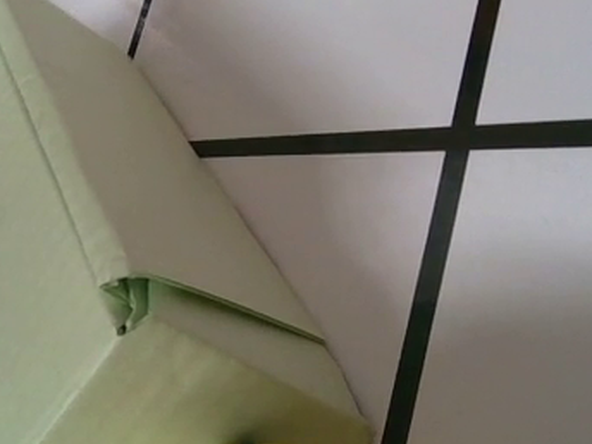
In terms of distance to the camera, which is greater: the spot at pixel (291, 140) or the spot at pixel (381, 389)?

spot at pixel (291, 140)

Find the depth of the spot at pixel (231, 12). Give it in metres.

0.15

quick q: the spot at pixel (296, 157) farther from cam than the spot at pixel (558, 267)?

yep

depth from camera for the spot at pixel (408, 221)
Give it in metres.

0.11

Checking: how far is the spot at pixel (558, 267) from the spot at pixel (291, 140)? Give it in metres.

0.06

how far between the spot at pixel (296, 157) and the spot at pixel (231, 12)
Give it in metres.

0.05

